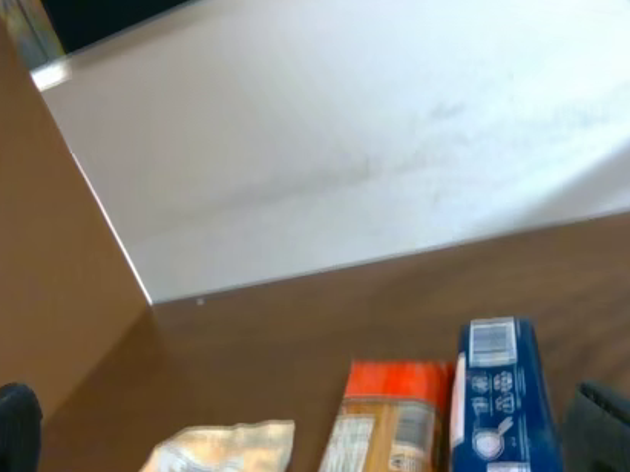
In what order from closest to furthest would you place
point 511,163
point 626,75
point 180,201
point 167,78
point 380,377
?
point 380,377, point 626,75, point 511,163, point 167,78, point 180,201

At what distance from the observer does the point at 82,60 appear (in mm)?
668

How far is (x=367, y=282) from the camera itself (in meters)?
0.64

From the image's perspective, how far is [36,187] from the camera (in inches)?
26.26

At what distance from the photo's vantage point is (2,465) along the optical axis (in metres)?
0.08

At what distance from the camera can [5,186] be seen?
24.58 inches

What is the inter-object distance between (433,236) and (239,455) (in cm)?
36.9

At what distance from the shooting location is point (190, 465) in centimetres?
42.1

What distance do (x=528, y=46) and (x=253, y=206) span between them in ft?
1.29

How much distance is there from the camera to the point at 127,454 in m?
0.49

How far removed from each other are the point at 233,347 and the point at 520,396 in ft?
1.26

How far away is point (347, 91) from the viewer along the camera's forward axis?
1.970 feet

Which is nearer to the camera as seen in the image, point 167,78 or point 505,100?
point 505,100

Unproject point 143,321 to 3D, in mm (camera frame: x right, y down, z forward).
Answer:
(-265, 131, 771)

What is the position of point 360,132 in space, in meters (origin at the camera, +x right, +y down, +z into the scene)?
(0.057, -0.128, 0.618)

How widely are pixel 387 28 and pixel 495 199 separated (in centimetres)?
24.4

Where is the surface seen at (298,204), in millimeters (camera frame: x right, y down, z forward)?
(-23, -43, 683)

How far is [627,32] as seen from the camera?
19.87 inches

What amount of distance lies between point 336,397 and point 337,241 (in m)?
0.27

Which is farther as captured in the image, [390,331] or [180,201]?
[180,201]

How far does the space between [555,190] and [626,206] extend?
0.08m

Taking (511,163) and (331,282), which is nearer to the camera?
(511,163)

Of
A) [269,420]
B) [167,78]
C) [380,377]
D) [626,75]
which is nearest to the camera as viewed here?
[380,377]
